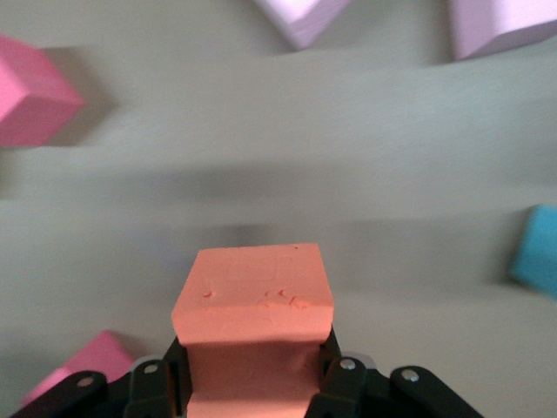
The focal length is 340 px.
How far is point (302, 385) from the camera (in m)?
0.133
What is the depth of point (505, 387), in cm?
29.3
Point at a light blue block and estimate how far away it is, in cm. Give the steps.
Pixel: (534, 265)
Opposite edges: (533, 209), (533, 286)
Apparent size = 286 − 209 = 77 px
Actual size ≈ 6.1 cm
Distance = focal length × actual size ÷ apparent size = 340 × 6.1 ÷ 77 = 26.9 cm
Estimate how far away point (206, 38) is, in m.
0.267
